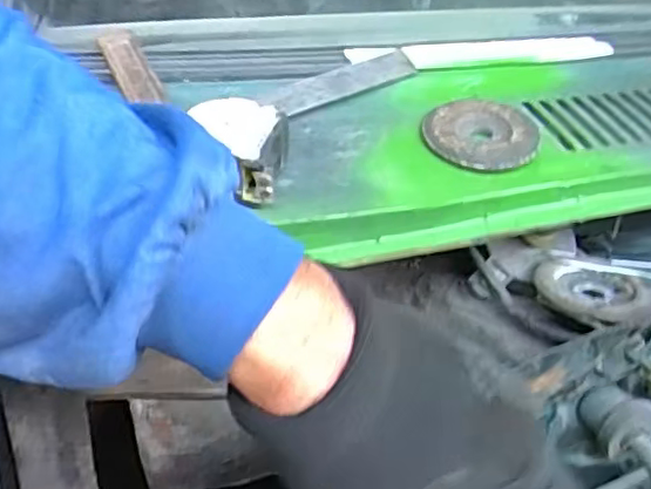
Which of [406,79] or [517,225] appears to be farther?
[406,79]

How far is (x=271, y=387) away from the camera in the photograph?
0.229 meters

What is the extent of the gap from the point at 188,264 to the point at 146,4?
1.283ft

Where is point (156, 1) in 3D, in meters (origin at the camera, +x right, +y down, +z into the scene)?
(-0.130, -0.187, 0.546)

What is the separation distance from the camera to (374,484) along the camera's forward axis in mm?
231

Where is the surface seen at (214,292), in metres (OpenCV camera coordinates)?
(-0.035, 0.015, 0.220)

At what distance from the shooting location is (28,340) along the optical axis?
247 mm

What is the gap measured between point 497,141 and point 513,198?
0.150 feet

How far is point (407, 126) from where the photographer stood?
0.516 metres

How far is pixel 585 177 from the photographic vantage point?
491mm

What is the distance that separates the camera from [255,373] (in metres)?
0.229

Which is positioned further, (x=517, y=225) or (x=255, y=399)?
(x=517, y=225)

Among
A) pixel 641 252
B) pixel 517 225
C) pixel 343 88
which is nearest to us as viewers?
pixel 517 225

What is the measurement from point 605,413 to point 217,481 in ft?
0.866

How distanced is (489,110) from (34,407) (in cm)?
36.4

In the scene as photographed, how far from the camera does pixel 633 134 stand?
0.531 metres

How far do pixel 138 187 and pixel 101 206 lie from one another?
13 millimetres

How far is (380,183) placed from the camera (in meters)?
0.464

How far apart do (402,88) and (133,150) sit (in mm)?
342

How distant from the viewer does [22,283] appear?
0.227 meters

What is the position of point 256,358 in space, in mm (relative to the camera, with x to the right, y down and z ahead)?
(-22, 36, 225)

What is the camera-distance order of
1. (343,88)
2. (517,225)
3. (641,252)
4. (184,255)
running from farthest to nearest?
(641,252) → (343,88) → (517,225) → (184,255)
